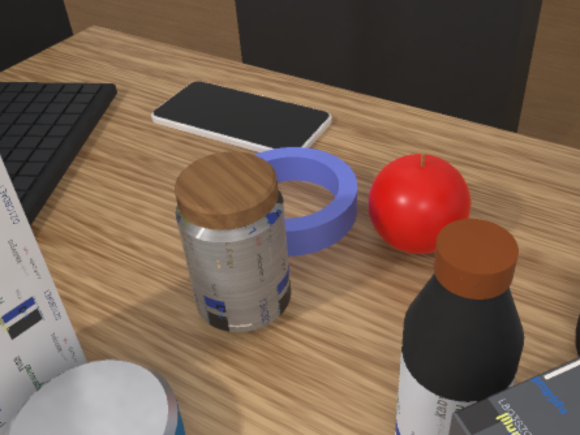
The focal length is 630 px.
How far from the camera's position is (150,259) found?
464 mm

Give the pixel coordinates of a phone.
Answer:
(241, 117)

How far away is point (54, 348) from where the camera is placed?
36.0 cm

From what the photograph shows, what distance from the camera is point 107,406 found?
1.093 feet

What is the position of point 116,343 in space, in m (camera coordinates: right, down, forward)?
(-0.108, 0.078, 0.409)

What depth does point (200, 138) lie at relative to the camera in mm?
581

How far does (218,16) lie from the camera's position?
8.703ft

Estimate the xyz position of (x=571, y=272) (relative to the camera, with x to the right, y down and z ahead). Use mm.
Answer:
(194, 38, 427)

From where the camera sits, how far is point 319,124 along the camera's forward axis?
22.57 inches

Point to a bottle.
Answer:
(455, 347)

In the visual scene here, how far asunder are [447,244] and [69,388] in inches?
8.67

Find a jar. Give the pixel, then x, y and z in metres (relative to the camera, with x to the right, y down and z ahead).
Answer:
[233,240], at (-0.030, 0.012, 0.351)

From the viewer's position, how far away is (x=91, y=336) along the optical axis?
414mm

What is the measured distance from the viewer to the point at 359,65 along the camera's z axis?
62.10 inches
